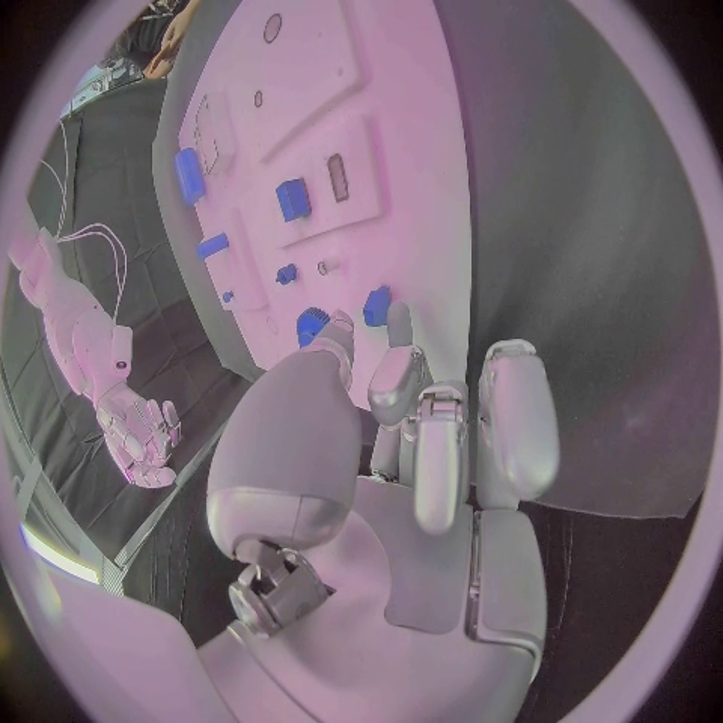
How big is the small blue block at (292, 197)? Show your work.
Actual span ≈ 2.2 cm
Edge pixels: (288, 182), (299, 218)
Apparent span = √((299 - 288)² + (218 - 182)²) = 38 px
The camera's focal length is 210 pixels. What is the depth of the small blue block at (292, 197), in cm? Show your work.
Depth = focal length · actual span / apparent span = 210 · 2.2 / 38 = 12.2 cm
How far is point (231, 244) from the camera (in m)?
0.202
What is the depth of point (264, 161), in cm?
13.1
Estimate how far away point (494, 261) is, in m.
0.099
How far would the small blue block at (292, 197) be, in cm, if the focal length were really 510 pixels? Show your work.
Depth = focal length · actual span / apparent span = 510 · 2.2 / 38 = 29.5 cm
